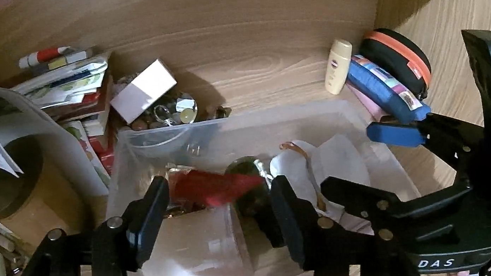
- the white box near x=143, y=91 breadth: 3.4 cm
